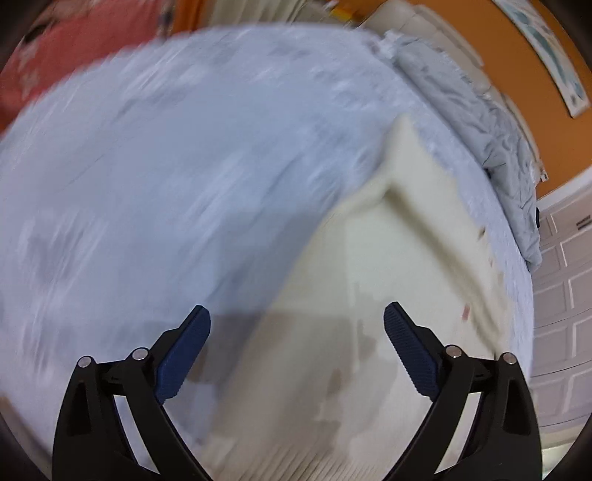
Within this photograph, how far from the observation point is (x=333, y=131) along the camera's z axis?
25.6 centimetres

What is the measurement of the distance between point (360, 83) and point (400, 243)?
1.185ft

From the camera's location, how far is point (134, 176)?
0.450ft

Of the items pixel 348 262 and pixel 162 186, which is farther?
pixel 348 262

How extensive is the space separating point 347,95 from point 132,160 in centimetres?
33.3

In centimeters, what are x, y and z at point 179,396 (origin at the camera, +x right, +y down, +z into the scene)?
(-7.4, 9.8, 10.6)

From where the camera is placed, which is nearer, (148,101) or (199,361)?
(199,361)

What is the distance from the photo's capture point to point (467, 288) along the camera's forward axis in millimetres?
266

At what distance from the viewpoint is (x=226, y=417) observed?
11.3cm

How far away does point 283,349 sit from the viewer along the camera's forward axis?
0.15 metres

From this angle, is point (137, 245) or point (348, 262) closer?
point (137, 245)

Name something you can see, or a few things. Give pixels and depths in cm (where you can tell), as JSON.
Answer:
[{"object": "cream garment", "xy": [389, 266], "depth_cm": 21.5}, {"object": "bed", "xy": [184, 155], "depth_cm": 16.1}, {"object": "crumpled grey cloth", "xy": [510, 147]}, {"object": "orange wall", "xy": [510, 59]}]

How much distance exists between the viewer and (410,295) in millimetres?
216

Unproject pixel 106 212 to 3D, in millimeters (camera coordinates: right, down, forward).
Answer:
(-135, -21, 120)

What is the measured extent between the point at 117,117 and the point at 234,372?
0.782 feet

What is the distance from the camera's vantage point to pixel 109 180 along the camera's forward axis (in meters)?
0.13

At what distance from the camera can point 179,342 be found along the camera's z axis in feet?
0.26

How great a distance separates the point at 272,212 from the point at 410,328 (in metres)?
0.13
